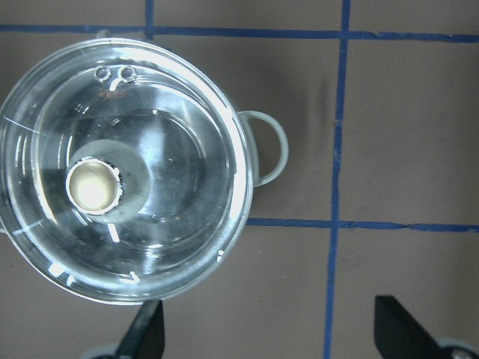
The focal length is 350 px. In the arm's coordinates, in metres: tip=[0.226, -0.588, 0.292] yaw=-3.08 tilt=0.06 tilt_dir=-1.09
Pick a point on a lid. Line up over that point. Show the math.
Lid: at (127, 179)
Spot straight below the gripper: (256, 211)
Gap right in the picture ~ -0.104 m
Gap up in the picture ~ 0.054 m
Picture right, in the arm's axes = (cos(yaw), sin(yaw)) = (cos(-3.08), sin(-3.08)) = (-0.998, -0.062)
Picture up, in the arm's axes = (-sin(yaw), cos(yaw)) = (0.062, -0.998)
Move = gap right * picture right + gap up * picture up = -0.104 * (-0.998, -0.062) + 0.054 * (0.062, -0.998) = (0.107, -0.047) m
Goal = tip + move = (0.226, -0.588) + (0.107, -0.047) = (0.333, -0.635) m
Length of the move = sqrt(0.107**2 + (-0.047)**2) = 0.117 m
Lined up already (within 0.02 m)? 0.117 >= 0.02, so no
